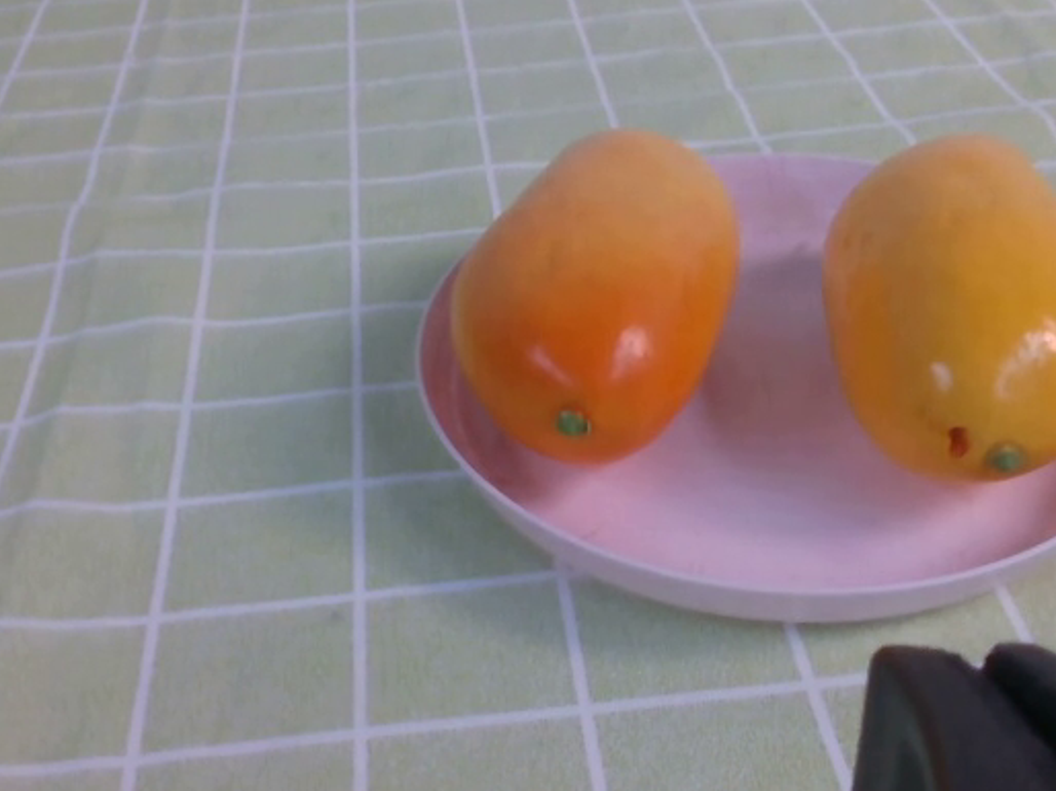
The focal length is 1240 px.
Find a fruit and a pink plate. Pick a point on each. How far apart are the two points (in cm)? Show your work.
Fruit: pixel (590, 294), depth ~ 28.6 cm
Pink plate: pixel (765, 512), depth ~ 30.2 cm
Difference across the image ~ 6.7 cm
Depth difference = 30.2 - 28.6 = 1.6 cm
Total distance = sqrt(difference across the image**2 + depth difference**2) = sqrt(6.7**2 + 1.6**2) = 6.9 cm
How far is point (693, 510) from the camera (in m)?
0.304
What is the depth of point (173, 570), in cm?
30.6
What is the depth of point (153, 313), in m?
0.390
